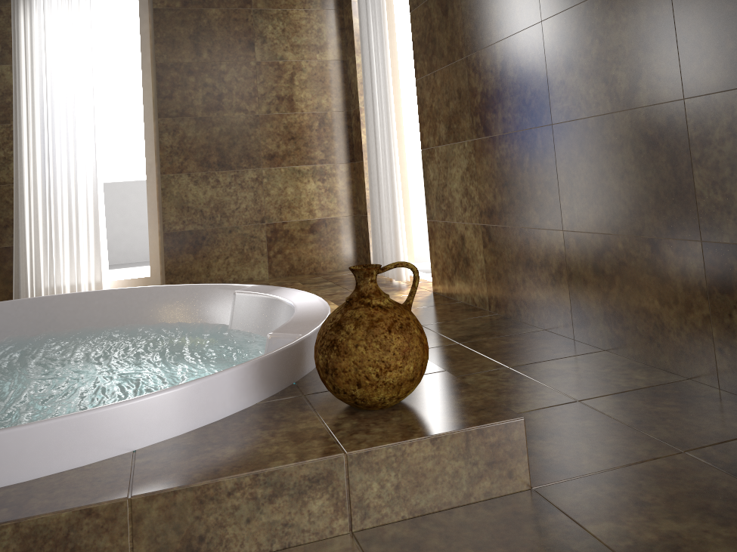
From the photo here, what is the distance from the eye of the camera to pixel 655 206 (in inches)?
69.8

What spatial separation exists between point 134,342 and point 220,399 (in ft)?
3.64

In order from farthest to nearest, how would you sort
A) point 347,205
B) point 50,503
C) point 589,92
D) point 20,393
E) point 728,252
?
point 347,205 → point 589,92 → point 20,393 → point 728,252 → point 50,503

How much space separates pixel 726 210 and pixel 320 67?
3.20 m

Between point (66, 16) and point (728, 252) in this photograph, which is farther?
point (66, 16)

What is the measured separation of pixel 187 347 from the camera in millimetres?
2205

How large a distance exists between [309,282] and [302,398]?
2603mm

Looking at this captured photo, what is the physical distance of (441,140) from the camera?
9.93ft

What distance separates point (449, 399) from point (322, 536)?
0.36m

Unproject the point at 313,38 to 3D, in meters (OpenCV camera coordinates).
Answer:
(-0.38, -1.59, 4.23)

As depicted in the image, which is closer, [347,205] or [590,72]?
[590,72]

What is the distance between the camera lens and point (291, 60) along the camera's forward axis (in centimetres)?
420

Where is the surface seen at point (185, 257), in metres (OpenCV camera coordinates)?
(-1.14, -0.12, 4.15)

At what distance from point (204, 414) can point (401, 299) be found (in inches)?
76.8

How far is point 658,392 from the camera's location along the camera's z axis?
171cm

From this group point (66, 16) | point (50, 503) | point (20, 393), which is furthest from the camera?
point (66, 16)

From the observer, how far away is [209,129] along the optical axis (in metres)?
4.09

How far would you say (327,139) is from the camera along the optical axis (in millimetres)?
4335

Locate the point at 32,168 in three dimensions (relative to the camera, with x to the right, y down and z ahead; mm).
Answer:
(-1973, -621, 3780)

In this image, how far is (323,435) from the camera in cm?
125

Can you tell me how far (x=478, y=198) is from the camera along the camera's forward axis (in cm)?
275

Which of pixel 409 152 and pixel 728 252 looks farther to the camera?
pixel 409 152

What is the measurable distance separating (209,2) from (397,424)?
355 centimetres
